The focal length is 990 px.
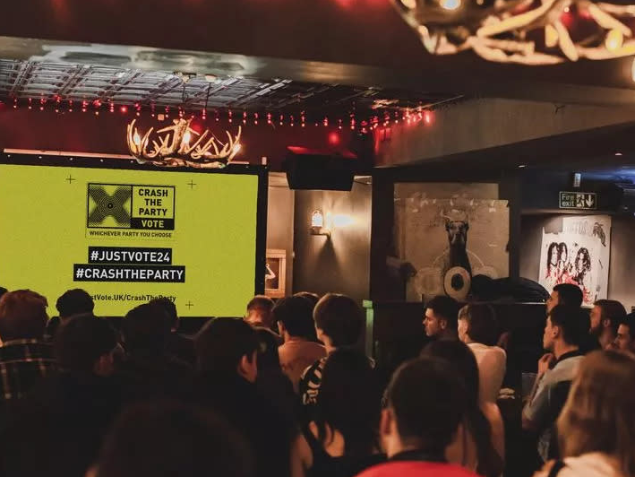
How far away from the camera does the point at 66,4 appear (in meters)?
5.31

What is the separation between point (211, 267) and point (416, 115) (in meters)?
3.04

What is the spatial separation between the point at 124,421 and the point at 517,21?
6.10ft

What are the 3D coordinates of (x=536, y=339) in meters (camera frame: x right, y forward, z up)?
(2.14, 9.72, -0.99)

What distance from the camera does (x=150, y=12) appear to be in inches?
216

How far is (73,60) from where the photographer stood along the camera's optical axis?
5900 millimetres

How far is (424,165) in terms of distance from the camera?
12497 mm

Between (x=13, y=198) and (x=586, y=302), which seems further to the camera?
(x=586, y=302)

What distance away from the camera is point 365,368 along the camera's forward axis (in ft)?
10.3

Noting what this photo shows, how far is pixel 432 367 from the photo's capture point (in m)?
2.15

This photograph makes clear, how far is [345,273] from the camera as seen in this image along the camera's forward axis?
44.1 feet

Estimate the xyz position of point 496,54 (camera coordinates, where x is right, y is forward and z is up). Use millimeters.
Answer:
(567, 3138, 583)

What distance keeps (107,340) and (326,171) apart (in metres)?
8.65

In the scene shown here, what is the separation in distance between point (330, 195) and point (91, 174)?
4.36m

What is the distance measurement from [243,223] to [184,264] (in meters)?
0.80

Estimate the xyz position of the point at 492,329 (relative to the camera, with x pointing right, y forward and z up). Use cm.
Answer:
(83, 474, -43)

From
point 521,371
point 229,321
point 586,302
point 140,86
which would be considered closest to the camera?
point 229,321

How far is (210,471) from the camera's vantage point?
1.22 metres

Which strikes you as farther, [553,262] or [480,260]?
[553,262]

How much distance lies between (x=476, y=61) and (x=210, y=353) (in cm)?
381

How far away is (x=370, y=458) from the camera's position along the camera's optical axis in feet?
9.51

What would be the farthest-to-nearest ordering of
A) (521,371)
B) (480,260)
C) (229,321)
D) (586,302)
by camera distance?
1. (586,302)
2. (480,260)
3. (521,371)
4. (229,321)
